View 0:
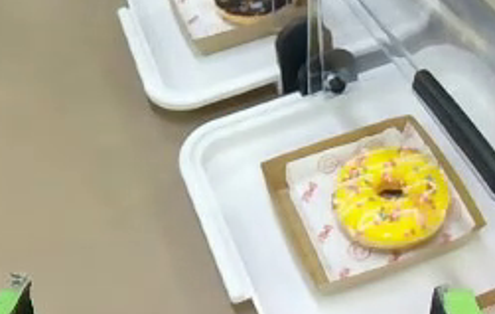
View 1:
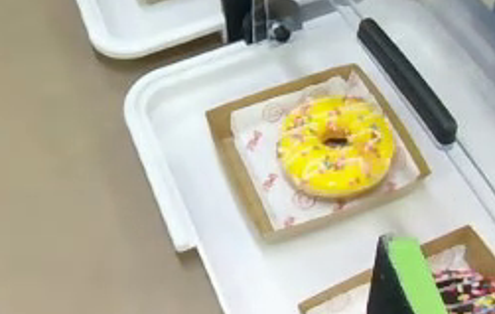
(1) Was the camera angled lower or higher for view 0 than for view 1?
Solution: higher
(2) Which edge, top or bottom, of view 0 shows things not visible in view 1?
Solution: top
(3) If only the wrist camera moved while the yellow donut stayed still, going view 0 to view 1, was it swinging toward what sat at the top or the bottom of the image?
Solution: the bottom
